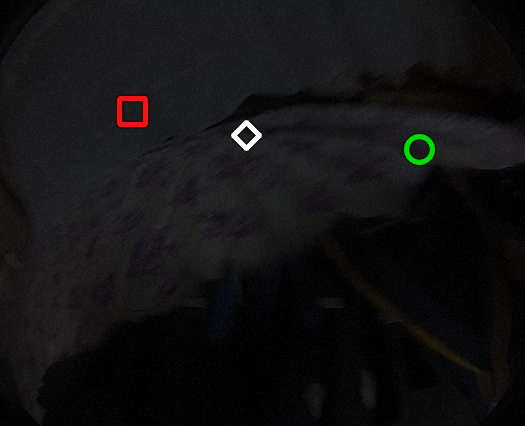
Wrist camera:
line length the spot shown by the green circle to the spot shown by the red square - 55 centimetres
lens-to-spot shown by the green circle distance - 18 centimetres
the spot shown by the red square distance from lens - 35 centimetres
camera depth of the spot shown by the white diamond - 28 centimetres
